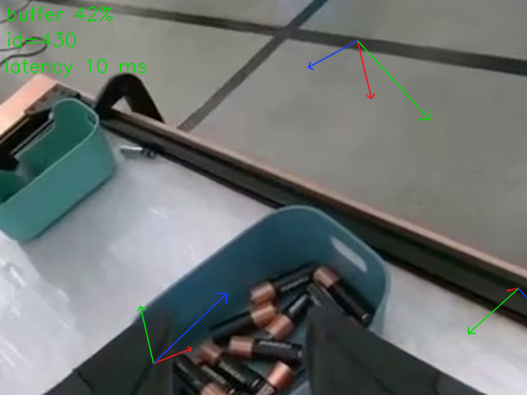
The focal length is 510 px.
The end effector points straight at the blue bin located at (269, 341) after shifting 38 millimeters to the right and 123 millimeters down.
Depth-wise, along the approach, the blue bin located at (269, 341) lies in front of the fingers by 198 millimeters.
